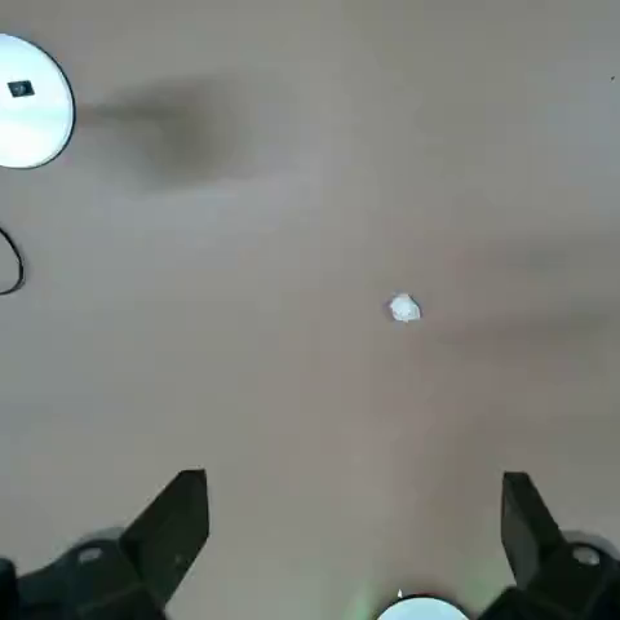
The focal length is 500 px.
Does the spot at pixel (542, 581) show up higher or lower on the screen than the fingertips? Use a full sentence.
The spot at pixel (542, 581) is lower in the photo.
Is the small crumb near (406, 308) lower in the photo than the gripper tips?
No.
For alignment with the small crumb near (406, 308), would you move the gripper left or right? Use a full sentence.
To line up with the small crumb near (406, 308), the gripper must shift right.
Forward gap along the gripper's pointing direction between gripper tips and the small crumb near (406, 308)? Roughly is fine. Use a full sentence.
To be level with the small crumb near (406, 308), the gripper must still advance 18 inches.
